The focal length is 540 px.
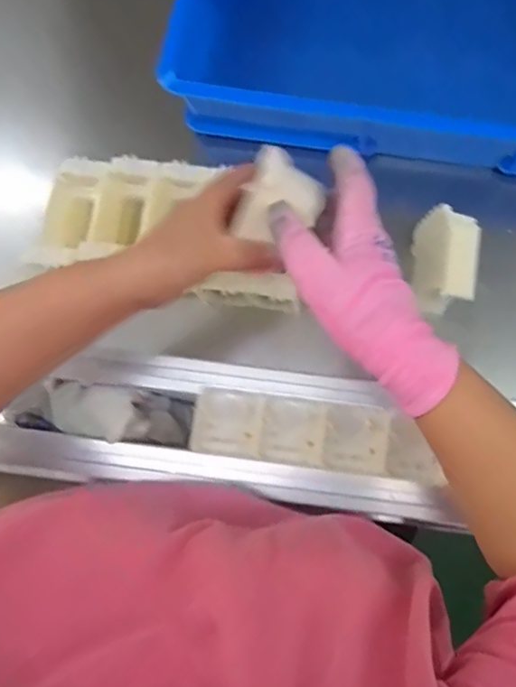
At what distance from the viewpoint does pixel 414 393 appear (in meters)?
0.306

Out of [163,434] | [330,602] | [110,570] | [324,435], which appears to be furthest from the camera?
[163,434]

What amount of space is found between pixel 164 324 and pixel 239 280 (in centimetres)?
18.7

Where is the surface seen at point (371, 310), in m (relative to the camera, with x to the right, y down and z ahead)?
(0.066, -0.019, 0.302)

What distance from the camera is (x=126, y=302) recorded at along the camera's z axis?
372 millimetres

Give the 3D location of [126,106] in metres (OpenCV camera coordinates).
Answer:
(-0.375, -0.696, 1.617)

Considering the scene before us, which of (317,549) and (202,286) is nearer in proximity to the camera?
(317,549)

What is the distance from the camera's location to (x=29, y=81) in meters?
1.494

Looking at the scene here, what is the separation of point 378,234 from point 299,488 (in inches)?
8.79

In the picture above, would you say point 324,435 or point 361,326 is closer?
point 361,326

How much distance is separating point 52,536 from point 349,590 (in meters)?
0.158

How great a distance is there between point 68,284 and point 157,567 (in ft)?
0.599

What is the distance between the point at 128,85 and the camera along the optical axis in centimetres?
156.7

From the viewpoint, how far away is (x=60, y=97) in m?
1.554

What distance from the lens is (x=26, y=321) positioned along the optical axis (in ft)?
1.209

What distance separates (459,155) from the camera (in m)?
0.588

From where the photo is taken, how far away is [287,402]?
0.438 meters

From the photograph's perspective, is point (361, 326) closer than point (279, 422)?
Yes

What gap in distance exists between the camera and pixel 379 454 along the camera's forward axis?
1.390 ft

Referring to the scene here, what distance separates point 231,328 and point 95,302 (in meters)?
0.349

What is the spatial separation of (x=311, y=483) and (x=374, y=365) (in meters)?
0.166

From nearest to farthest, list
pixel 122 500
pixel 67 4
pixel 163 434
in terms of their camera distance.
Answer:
1. pixel 122 500
2. pixel 163 434
3. pixel 67 4

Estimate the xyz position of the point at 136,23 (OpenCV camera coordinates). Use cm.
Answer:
(-30.9, -83.0, 141.9)
